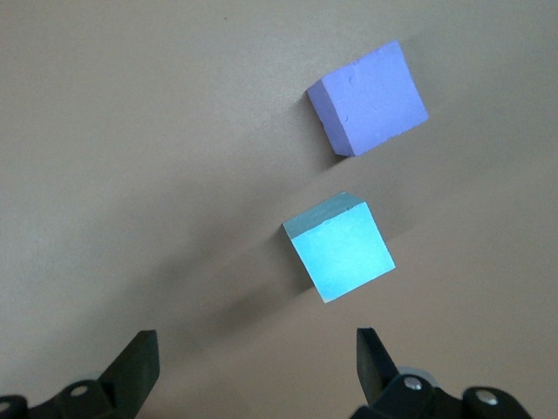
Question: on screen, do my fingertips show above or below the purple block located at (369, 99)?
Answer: In the picture, the fingertips are below the purple block located at (369, 99).

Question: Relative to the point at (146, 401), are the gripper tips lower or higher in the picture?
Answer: In the picture, the gripper tips appear higher than the point at (146, 401).

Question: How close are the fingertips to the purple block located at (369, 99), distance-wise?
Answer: 169 millimeters, roughly.

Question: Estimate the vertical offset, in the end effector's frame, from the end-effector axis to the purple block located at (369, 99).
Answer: It's 128 millimeters up.

